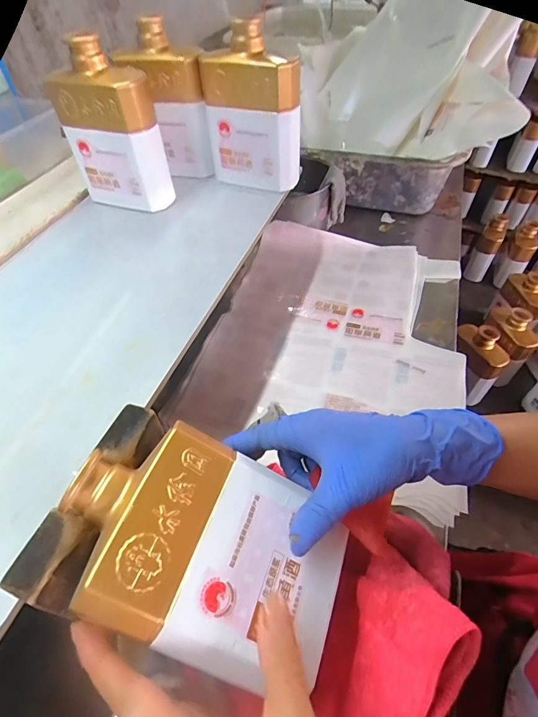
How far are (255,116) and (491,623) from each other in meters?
0.563

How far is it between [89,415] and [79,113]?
0.396 meters

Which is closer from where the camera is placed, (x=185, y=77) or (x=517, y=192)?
(x=185, y=77)

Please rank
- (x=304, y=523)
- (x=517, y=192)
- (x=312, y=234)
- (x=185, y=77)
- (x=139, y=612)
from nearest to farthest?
1. (x=139, y=612)
2. (x=304, y=523)
3. (x=185, y=77)
4. (x=312, y=234)
5. (x=517, y=192)

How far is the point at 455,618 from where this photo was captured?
0.725 ft

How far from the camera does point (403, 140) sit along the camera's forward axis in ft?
2.120

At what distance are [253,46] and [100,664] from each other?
1.785 feet

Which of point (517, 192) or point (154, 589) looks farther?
point (517, 192)

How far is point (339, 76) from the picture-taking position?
702mm

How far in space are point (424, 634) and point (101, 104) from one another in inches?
20.54

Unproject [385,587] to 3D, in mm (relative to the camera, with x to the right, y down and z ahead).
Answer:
(73, 144, 244)

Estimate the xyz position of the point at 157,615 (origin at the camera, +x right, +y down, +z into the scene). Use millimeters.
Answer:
(-56, 128, 195)

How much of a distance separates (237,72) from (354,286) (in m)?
0.292

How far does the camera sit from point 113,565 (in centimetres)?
19.6

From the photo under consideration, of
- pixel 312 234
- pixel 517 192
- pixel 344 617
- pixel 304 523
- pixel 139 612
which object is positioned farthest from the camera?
pixel 517 192

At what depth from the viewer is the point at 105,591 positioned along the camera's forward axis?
7.51 inches

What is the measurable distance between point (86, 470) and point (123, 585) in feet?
0.214

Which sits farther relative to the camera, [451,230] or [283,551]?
[451,230]

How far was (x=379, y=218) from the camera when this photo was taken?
68.2 centimetres

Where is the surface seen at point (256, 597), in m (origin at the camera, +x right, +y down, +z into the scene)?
(-0.007, 0.133, 0.216)

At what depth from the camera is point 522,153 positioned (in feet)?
3.730

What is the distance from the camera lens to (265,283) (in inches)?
22.75

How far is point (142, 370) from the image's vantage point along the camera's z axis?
2.152ft
